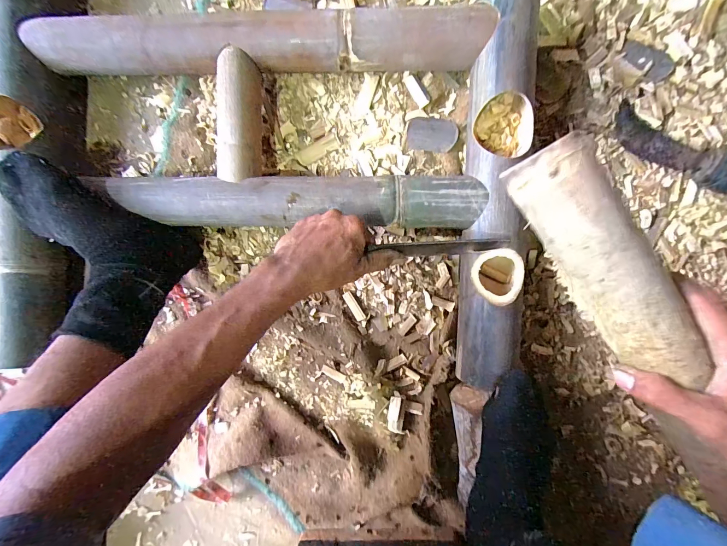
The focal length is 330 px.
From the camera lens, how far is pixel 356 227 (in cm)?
35.7

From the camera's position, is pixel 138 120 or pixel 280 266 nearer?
pixel 280 266

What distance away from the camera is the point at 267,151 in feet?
1.572

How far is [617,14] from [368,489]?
2.448 feet

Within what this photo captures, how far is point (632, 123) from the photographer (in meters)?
0.453

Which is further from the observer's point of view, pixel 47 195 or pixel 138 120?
pixel 138 120

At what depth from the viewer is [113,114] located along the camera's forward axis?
0.493 m

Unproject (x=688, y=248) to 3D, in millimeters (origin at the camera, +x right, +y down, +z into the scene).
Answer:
(452, -35, 460)

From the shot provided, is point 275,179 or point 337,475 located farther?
point 337,475

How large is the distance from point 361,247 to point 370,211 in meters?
0.080

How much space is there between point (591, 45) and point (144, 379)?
2.117 feet

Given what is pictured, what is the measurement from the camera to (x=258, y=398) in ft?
1.606

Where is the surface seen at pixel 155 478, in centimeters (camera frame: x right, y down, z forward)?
(-31.6, 31.3, 50.3)

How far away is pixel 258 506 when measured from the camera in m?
0.502

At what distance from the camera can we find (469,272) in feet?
1.391

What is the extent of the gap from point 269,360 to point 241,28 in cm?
44.1

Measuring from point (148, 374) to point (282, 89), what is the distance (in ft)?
1.363

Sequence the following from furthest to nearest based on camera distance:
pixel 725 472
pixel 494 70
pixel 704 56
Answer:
pixel 704 56 → pixel 494 70 → pixel 725 472

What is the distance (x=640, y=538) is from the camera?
0.728 ft

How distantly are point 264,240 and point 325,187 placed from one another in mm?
139

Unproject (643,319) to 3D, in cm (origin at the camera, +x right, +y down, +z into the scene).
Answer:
(21.7, 3.6, 25.7)

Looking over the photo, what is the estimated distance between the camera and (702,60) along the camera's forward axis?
0.439 metres

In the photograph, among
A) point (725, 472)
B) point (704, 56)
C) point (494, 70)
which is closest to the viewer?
point (725, 472)
